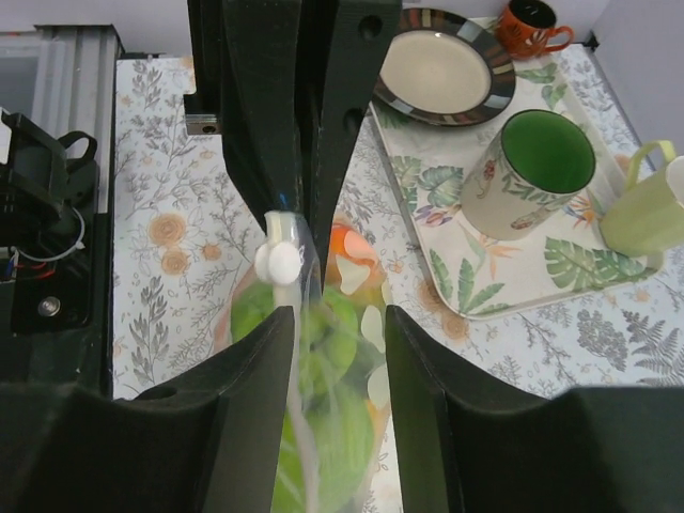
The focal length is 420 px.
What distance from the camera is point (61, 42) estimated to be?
1.790 feet

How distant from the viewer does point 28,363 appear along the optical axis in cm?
38.9

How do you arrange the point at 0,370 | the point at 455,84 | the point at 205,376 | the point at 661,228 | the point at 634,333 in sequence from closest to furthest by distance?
the point at 205,376, the point at 0,370, the point at 661,228, the point at 634,333, the point at 455,84

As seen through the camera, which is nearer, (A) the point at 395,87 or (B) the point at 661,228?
(B) the point at 661,228

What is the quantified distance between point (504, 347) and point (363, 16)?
0.40m

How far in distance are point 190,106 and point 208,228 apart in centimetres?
29.0

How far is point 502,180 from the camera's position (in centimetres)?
42.1

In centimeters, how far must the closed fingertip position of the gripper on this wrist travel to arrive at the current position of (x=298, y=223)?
4.0

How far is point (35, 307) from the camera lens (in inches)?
15.95

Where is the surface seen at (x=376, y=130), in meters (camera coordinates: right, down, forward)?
(0.045, -0.170, 0.547)

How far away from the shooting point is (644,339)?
1.569 feet

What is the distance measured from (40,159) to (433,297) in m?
0.39

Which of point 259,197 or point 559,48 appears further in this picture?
point 559,48

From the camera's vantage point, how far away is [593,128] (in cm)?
57.7

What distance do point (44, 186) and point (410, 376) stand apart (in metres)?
0.36

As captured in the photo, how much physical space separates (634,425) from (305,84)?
0.15 metres

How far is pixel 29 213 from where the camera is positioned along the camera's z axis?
1.094ft

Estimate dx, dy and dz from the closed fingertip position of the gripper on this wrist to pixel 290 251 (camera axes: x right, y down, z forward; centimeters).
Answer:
(-1.8, -2.3, 0.9)

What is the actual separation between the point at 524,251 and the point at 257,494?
18.73 inches

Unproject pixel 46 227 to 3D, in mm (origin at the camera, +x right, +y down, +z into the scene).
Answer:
(-257, -30, 360)

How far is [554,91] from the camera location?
61.4cm

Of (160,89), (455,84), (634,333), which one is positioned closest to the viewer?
(634,333)

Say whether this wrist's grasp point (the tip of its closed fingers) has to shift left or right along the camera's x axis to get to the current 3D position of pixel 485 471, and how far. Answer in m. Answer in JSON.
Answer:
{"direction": "right", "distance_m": 0.020}

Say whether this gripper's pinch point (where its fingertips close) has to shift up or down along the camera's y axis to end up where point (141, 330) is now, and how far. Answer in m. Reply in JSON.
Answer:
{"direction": "down", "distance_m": 0.050}

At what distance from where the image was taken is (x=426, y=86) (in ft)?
1.88

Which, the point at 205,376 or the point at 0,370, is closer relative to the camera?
the point at 205,376

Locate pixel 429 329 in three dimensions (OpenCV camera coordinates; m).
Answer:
(0.093, 0.074, 0.451)
